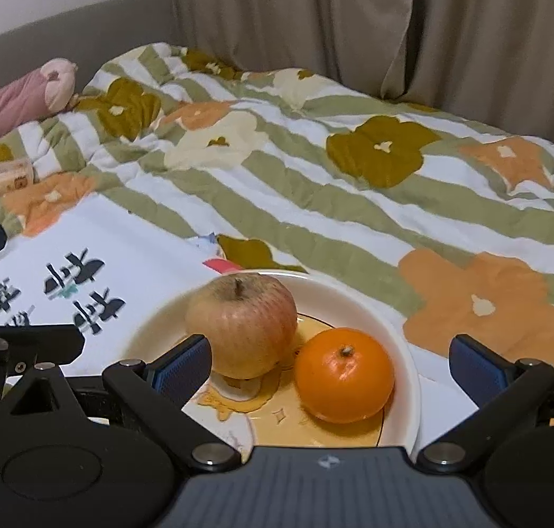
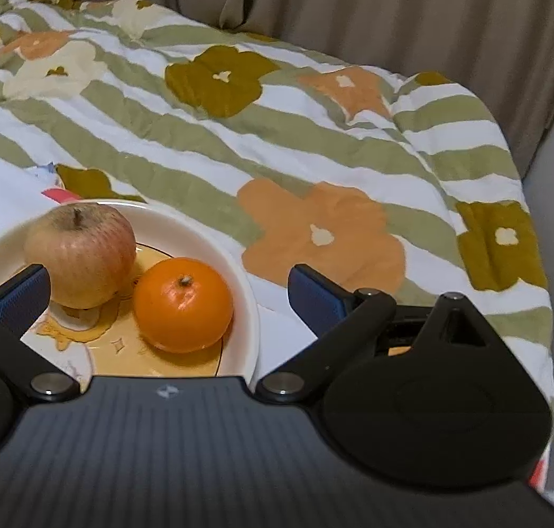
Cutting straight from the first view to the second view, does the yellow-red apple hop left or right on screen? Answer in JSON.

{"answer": "left"}

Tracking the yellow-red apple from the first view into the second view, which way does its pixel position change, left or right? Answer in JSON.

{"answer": "left"}

